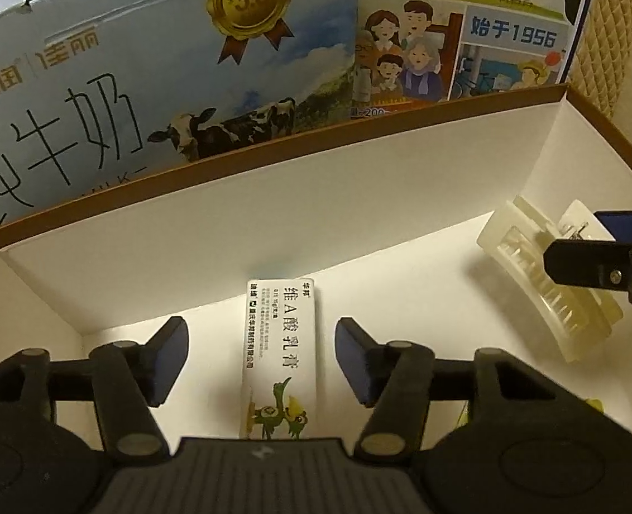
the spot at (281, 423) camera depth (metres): 0.20
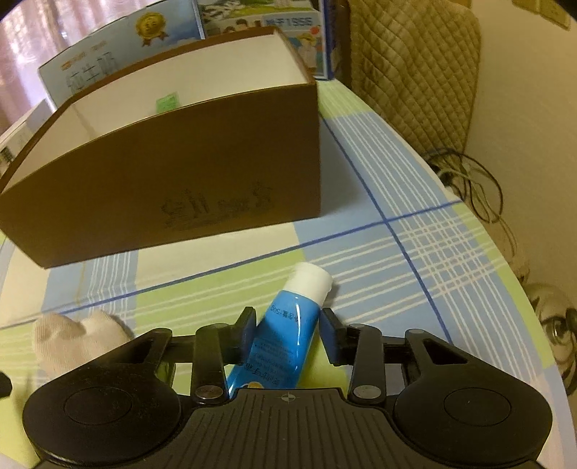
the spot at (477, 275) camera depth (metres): 0.18
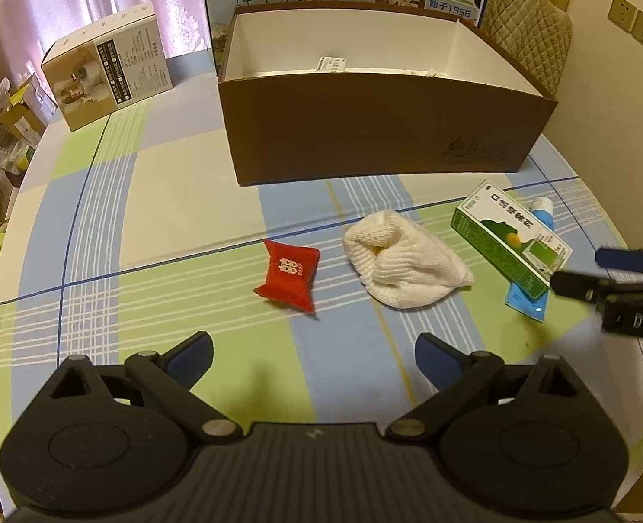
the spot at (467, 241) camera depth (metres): 0.29
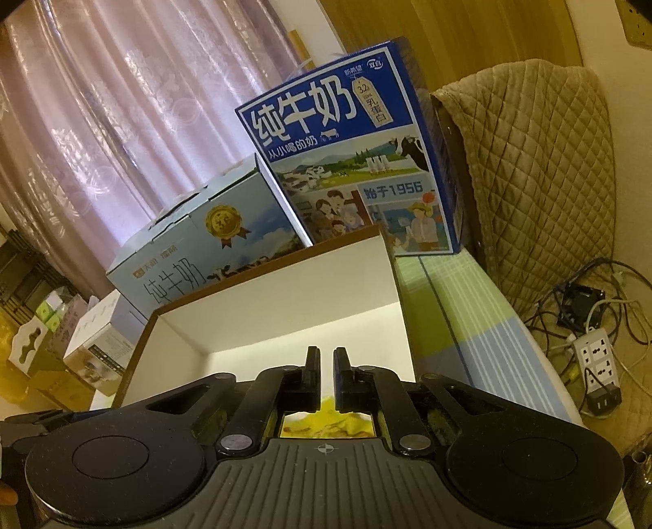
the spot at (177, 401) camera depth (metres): 0.07
